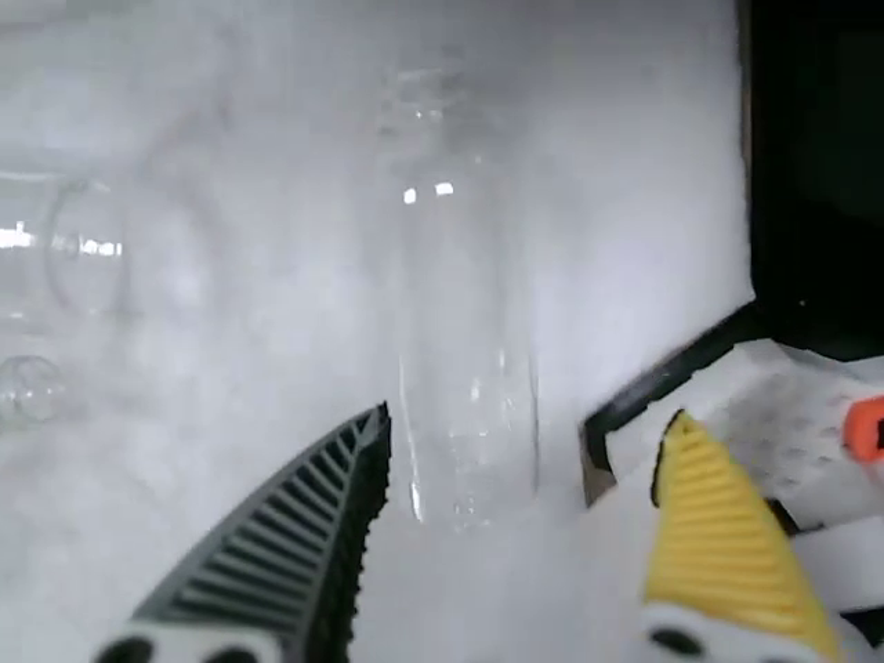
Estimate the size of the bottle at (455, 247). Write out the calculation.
Actual size ≈ 15.2 cm
Opposite edges: (445, 57), (471, 527)
Apparent size = sqrt((471 - 445)^2 + (527 - 57)^2) = 471 px
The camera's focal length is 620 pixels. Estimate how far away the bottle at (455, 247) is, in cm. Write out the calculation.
Distance from the camera = focal length * actual size / apparent size = 620 * 15.2 / 471 = 20.0 cm
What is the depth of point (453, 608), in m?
0.23
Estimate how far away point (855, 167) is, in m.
0.16
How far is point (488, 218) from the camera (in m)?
0.18
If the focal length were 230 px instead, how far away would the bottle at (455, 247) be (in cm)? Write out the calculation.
Distance from the camera = focal length * actual size / apparent size = 230 * 15.2 / 471 = 7.4 cm
